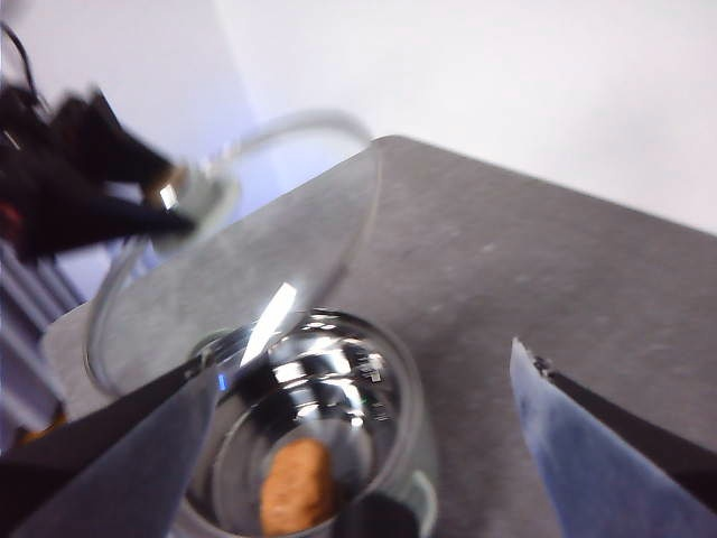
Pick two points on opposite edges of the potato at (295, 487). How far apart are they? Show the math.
Actual size ≈ 6.2 cm
Edges: (261, 487), (335, 487)
Apparent size = 335 - 261 = 74 px
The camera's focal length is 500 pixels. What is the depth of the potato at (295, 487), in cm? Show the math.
Distance from the camera = focal length × actual size / apparent size = 500 × 6.2 / 74 = 41.9 cm
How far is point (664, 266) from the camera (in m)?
0.656
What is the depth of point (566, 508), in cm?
10.6
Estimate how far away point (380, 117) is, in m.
1.125
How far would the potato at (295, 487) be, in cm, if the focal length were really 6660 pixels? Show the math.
Distance from the camera = focal length × actual size / apparent size = 6660 × 6.2 / 74 = 558.0 cm
